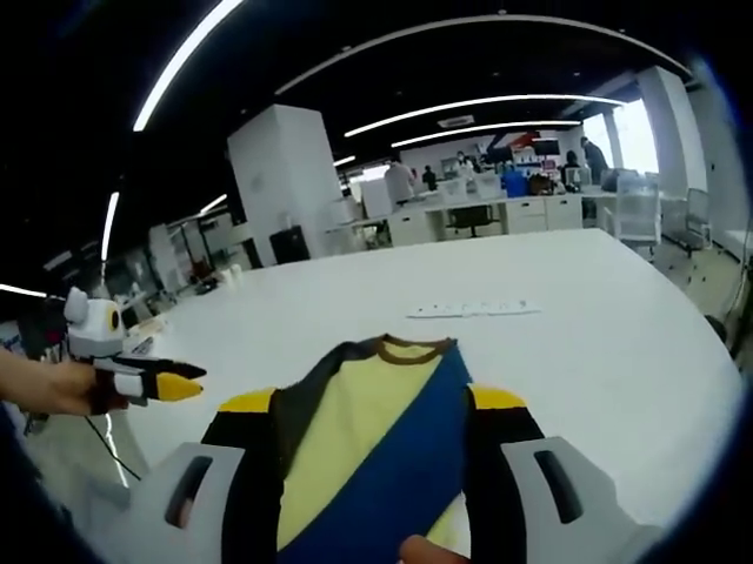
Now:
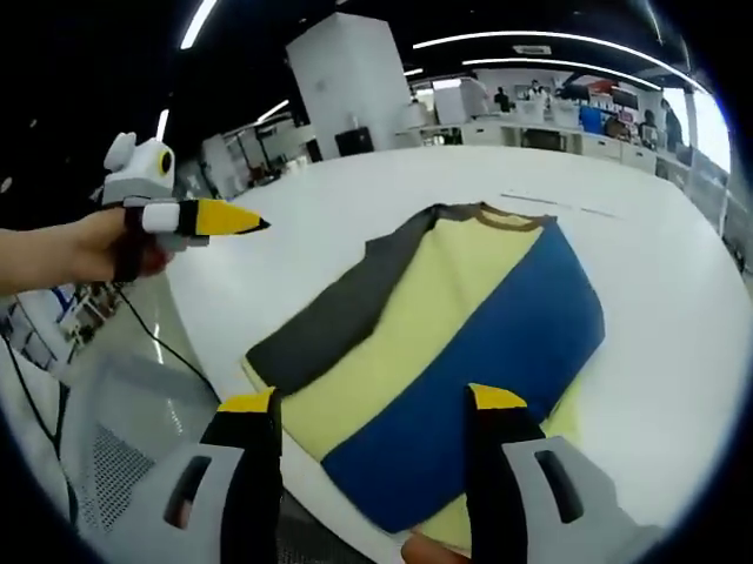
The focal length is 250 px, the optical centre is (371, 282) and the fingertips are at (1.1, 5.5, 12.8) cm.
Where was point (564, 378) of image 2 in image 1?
[441, 506]
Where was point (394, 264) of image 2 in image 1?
[302, 415]
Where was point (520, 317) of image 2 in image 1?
[404, 461]
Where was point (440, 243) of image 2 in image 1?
[343, 388]
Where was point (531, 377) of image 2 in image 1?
[411, 510]
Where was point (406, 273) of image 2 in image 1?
[312, 423]
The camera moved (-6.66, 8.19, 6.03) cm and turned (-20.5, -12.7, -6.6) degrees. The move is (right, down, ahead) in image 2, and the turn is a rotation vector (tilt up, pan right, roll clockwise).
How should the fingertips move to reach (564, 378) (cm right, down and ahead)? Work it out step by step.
Match in image 1: (441, 506)
Lens distortion: too large to triangulate
Depth by eye ≈ 13.8 cm
Right of the camera ≈ 14.8 cm
Down from the camera ≈ 7.4 cm
From the fingertips = (right, down, depth) - fingertips = (14.8, 7.4, 13.8) - (1.1, 5.5, 12.8) = (13.7, 1.9, 1.0) cm
If I closed now, would that point be between the fingertips? no
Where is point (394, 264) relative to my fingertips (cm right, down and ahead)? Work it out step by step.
Match in image 1: (302, 415)
Lens distortion: too large to triangulate
Depth by eye ≈ 31.9 cm
Right of the camera = (x - centre x) · depth / focal length = (394 - 371) · 31.9 / 250 = 2.9 cm
Down from the camera = (y - centre y) · depth / focal length = (264 - 282) · 31.9 / 250 = -2.3 cm
From the fingertips = (right, down, depth) - fingertips = (2.9, -2.3, 31.9) - (1.1, 5.5, 12.8) = (1.8, -7.8, 19.1) cm
If I closed now, would that point be between the fingertips? no
